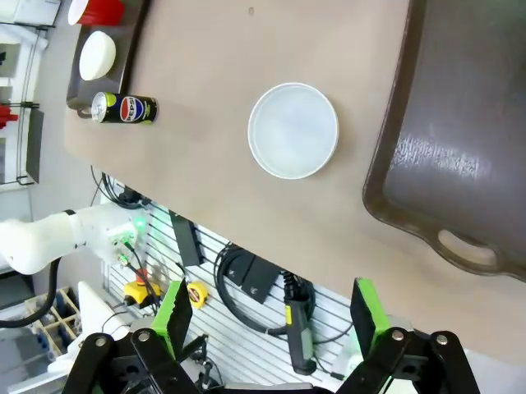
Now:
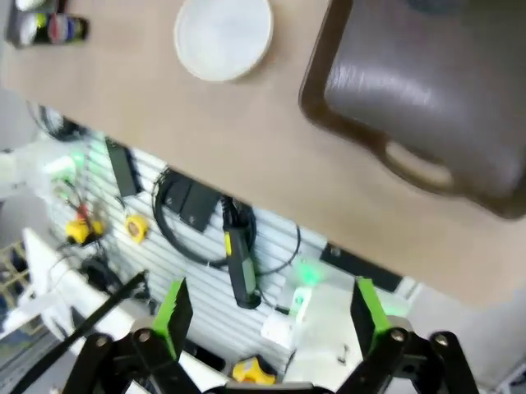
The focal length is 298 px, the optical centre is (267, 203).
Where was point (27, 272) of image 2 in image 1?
[73, 318]
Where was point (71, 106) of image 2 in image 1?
[139, 180]
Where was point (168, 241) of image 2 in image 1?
[227, 309]
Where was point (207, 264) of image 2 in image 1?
[266, 332]
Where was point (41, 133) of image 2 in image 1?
[103, 197]
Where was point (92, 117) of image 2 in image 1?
[162, 195]
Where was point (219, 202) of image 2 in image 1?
[281, 275]
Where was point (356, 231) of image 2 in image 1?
[410, 309]
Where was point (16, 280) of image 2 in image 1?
[59, 323]
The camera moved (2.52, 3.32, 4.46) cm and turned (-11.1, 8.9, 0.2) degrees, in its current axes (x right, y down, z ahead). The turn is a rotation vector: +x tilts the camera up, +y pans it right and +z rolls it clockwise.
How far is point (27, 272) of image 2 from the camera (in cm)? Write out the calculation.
Same point in image 1: (73, 318)
Lens distortion: too large to triangulate
Depth ~ 226.6 cm
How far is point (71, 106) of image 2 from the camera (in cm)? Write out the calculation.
Same point in image 1: (139, 180)
Lens distortion: too large to triangulate
Depth ~ 44.3 cm
